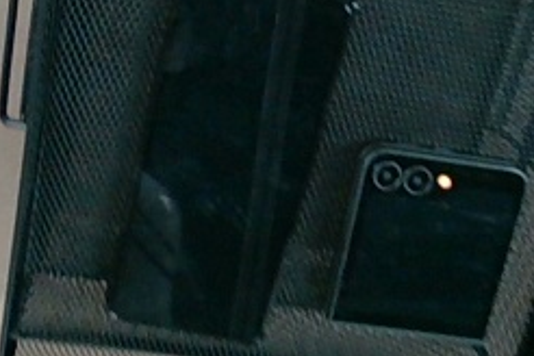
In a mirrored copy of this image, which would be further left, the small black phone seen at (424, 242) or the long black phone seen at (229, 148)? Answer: the small black phone
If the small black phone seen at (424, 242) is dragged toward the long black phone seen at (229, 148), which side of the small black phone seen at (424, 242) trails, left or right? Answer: right
